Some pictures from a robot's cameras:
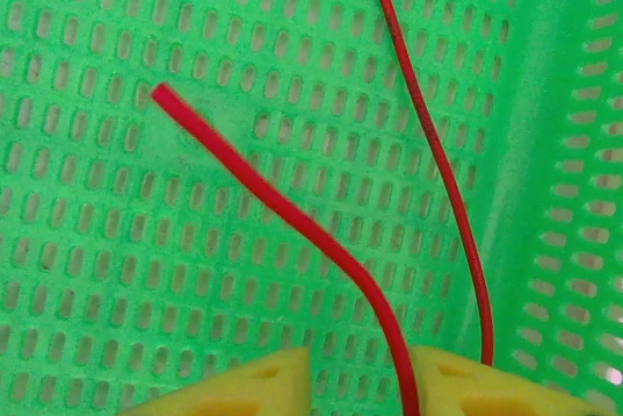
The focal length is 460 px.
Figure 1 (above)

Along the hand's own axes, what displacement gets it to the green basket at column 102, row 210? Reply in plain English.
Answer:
Head 6.9 cm to the left, 1.6 cm up and 4.0 cm forward.
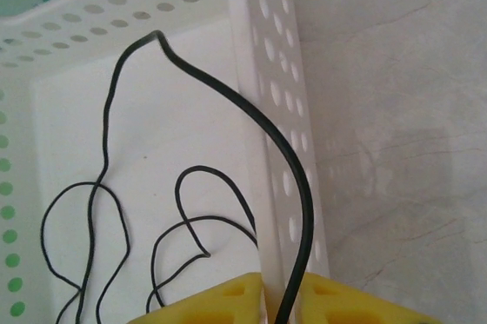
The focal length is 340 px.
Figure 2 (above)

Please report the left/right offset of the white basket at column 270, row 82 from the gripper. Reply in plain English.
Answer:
Approximately 0.3 cm to the left.
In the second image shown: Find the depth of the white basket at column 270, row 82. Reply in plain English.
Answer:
It's roughly 10.0 cm from the lens.
